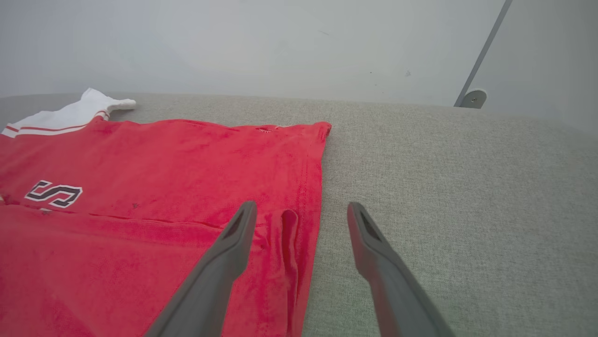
more distant of the point at (225, 33) / the point at (326, 295)	The point at (225, 33)
camera-nearest of the point at (452, 48) and the point at (201, 268)	The point at (201, 268)
distance from camera to the point at (465, 141)	9.2 inches
the point at (519, 105) z-depth	16.4 inches
measured depth of the point at (323, 148)	8.5 inches
